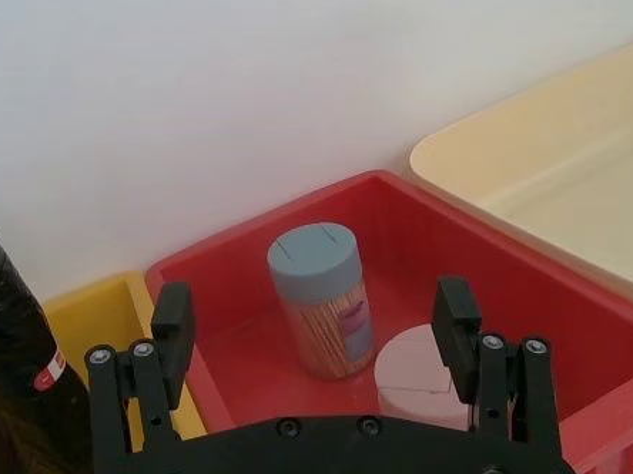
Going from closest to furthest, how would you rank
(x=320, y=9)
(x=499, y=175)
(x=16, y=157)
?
(x=16, y=157)
(x=320, y=9)
(x=499, y=175)

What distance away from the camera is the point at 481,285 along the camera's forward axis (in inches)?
13.39

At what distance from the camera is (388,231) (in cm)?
42.2

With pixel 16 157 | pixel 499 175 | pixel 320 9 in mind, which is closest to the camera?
pixel 16 157

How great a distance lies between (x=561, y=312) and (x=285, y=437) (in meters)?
0.213

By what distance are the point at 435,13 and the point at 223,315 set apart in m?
0.267

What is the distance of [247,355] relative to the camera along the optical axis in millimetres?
377

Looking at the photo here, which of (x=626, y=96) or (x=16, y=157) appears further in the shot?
(x=626, y=96)

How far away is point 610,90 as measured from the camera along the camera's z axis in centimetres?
50.2

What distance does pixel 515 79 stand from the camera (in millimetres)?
471

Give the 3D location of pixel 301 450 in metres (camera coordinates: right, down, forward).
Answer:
(-0.003, 0.045, 0.117)

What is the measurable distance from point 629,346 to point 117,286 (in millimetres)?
289

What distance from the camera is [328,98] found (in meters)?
0.393

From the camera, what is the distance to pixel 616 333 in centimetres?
26.0

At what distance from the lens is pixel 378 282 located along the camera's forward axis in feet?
1.371

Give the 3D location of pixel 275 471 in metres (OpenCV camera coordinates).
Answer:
(-0.008, 0.048, 0.113)

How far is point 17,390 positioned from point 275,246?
0.155 metres

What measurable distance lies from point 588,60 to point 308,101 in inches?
11.10

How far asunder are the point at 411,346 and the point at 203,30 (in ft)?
0.725

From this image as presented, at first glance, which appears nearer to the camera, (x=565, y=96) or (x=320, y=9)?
(x=320, y=9)

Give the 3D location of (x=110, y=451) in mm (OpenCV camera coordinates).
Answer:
(-47, 49, 124)

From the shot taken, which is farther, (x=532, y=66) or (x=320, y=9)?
(x=532, y=66)

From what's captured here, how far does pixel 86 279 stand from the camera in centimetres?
35.2
